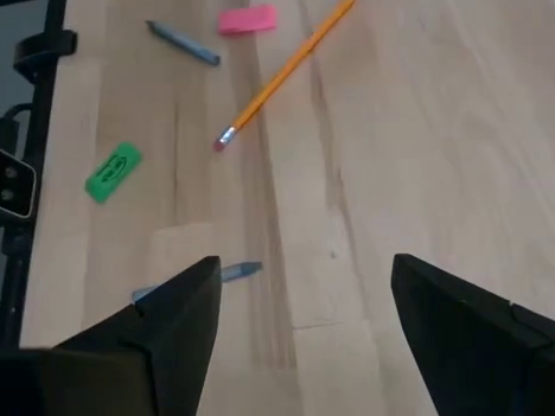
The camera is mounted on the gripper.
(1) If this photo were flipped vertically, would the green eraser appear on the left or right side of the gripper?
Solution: left
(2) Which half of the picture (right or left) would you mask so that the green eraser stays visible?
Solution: right
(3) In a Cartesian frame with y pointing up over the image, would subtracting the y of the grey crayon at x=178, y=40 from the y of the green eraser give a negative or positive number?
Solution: negative
